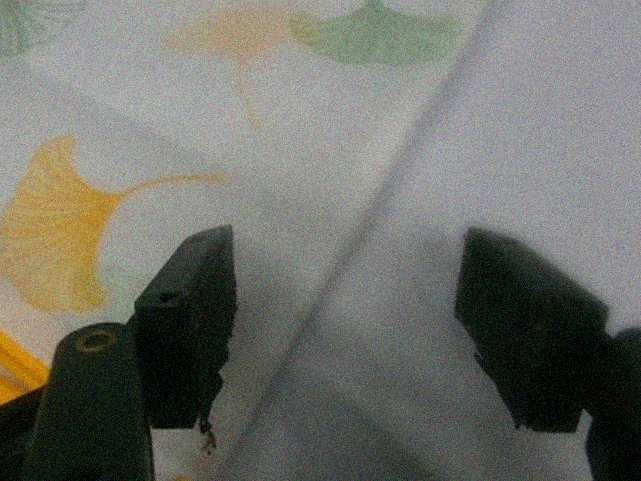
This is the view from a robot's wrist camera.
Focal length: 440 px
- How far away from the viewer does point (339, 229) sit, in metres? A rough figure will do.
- ~0.13 meters
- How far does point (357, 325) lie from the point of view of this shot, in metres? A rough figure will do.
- ~0.10 meters
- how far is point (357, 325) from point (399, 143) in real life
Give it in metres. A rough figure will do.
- ~0.07 meters
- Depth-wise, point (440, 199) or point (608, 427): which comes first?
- point (608, 427)
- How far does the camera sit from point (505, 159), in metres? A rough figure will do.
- ~0.14 meters
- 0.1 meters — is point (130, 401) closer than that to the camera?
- yes
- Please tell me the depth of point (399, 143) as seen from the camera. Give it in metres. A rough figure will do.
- ~0.14 meters
